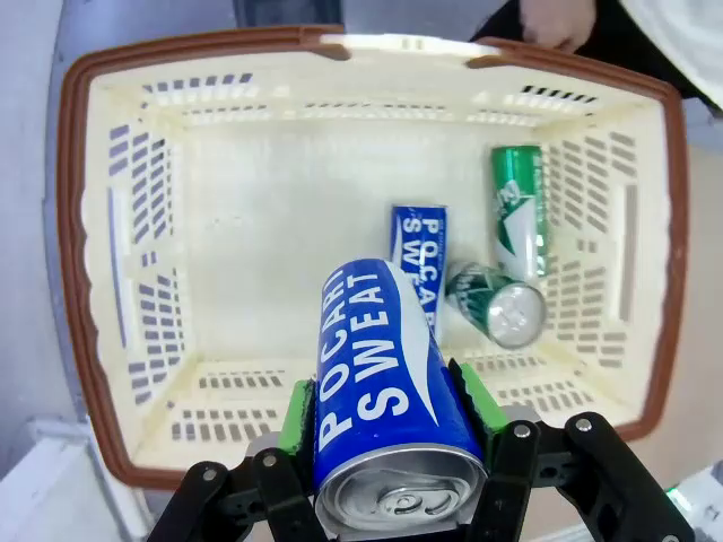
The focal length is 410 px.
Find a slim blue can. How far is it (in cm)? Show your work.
Position in the image: (377, 378)
Edges: (315, 405), (455, 389)
Apparent span = sqrt((455 - 315)^2 + (405 - 389)^2) = 141 px
True span: about 4.3 cm
Depth = focal length * true span / apparent span = 410 * 4.3 / 141 = 12.5 cm
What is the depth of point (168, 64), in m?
0.182
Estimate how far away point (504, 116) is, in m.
0.342
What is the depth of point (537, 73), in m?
0.209
